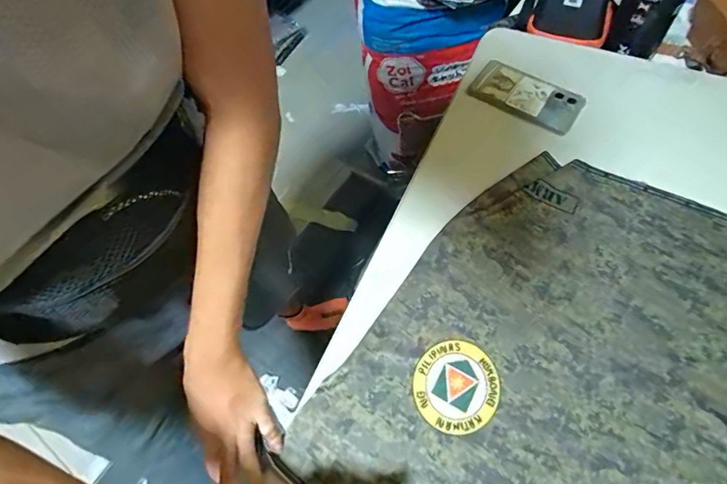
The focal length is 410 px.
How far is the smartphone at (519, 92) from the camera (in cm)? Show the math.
Edge pixels: (477, 76), (576, 118)
Real size across the view ~ 17.2 cm
Size in the image = sqrt((576 - 477)**2 + (118 - 76)**2) = 108 px
Distance from the camera = focal length * real size / size in the image = 410 * 17.2 / 108 = 65.3 cm
